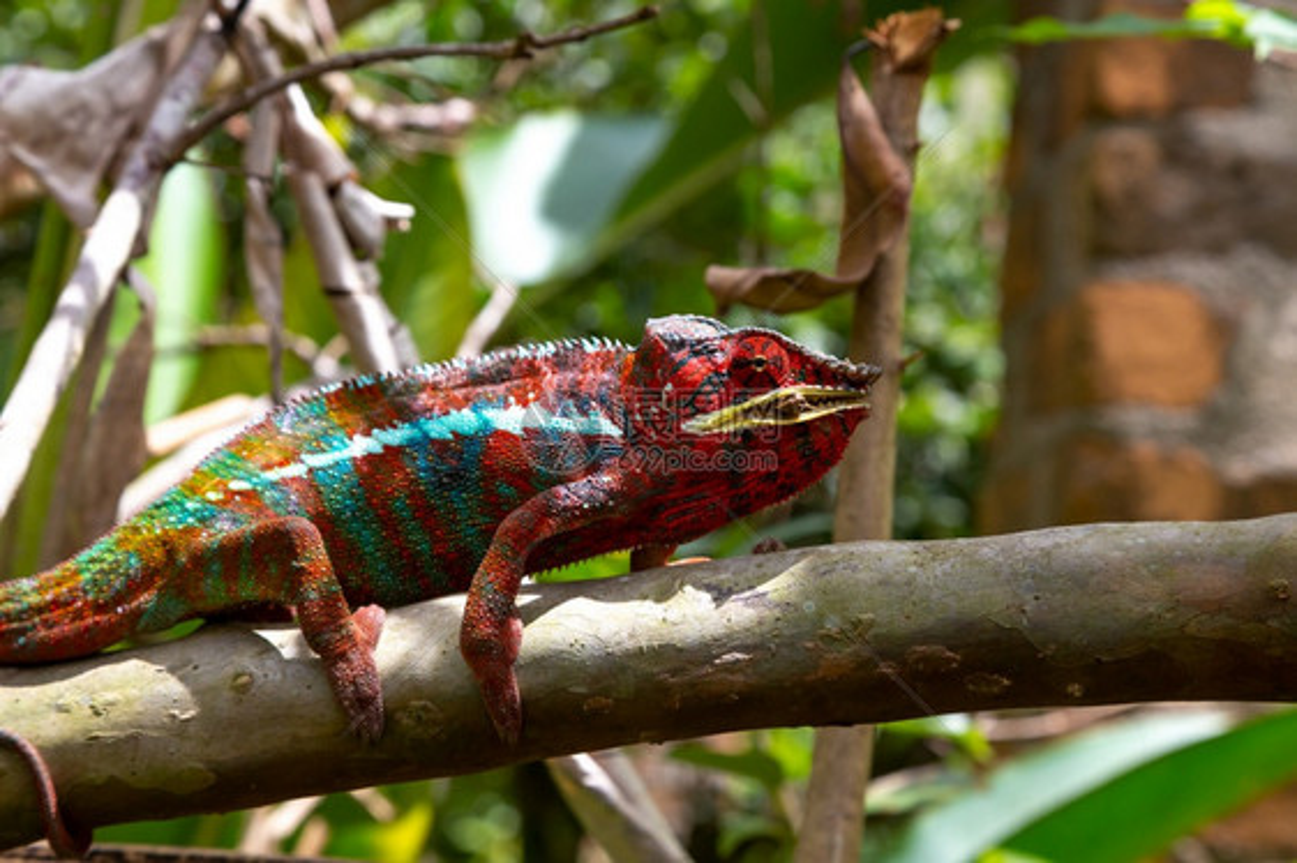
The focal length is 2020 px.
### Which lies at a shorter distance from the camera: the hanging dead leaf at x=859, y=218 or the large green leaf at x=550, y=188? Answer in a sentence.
Measured from the camera, the closer of the hanging dead leaf at x=859, y=218 and the large green leaf at x=550, y=188 is the hanging dead leaf.

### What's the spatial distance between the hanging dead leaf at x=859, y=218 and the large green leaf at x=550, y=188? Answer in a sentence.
Taking depth into account, the hanging dead leaf at x=859, y=218 and the large green leaf at x=550, y=188 are 269 mm apart.

